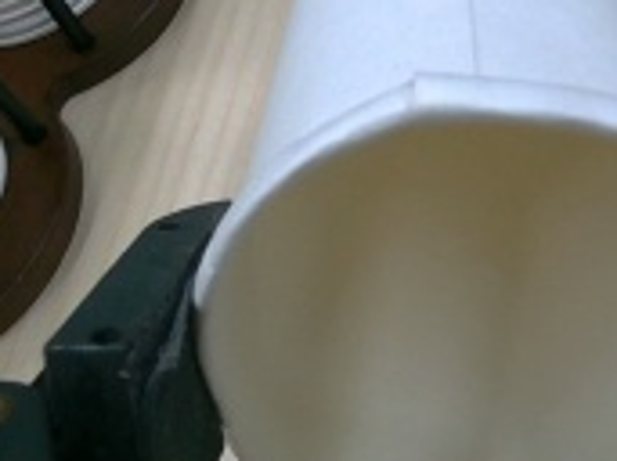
I'd like to know the distance between the point at column 102, row 379 and the point at column 402, row 160. Report lengths in cm. Number only. -> 3.1
I'd like to know the distance between the point at column 492, row 455 and the point at column 304, row 315. Report lengths in cm. Number only. -> 2.7
I'd like to know the distance between the point at column 113, row 196 and the point at column 120, row 401. Report lengths in cm. Number only. -> 19.0
Next: the point at column 492, row 455 or the point at column 402, row 160, which is closer to the camera? -> point at column 402, row 160
camera to the point at column 113, row 196 distance pls
Report lengths in cm. Number only. -> 25.1
Depth estimate for the point at column 304, row 315, please. Report lengths in cm. Number only. -> 7.4
